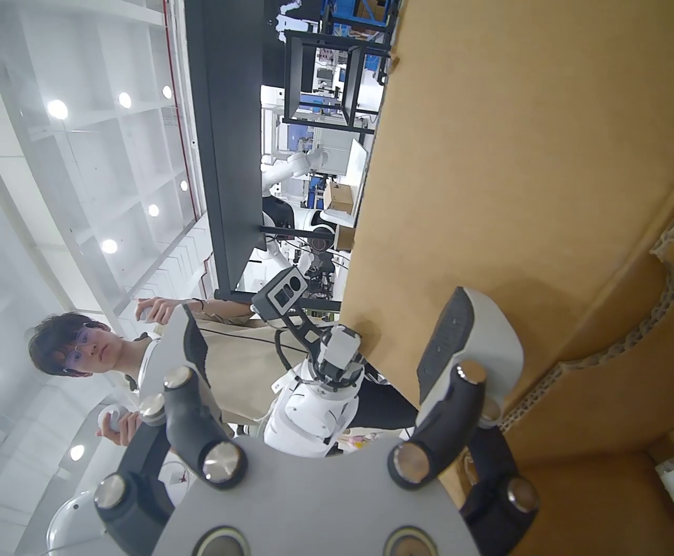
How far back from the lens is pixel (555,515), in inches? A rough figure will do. 4 inches.
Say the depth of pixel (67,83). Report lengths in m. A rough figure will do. 2.70 meters.
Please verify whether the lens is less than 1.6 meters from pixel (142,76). Nope.
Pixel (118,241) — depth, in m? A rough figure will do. 4.00 meters.
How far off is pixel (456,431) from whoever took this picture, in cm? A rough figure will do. 6 centimeters.
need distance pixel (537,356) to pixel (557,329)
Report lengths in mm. 15 millimeters.
